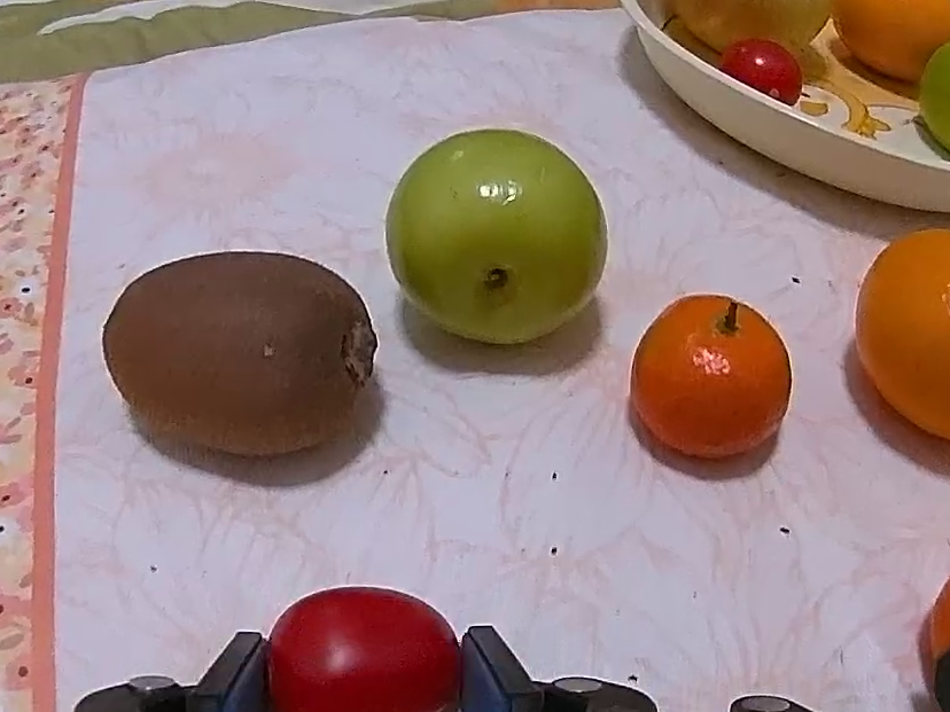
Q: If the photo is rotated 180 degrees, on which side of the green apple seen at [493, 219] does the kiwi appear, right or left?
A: right
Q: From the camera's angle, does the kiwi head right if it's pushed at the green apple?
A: yes
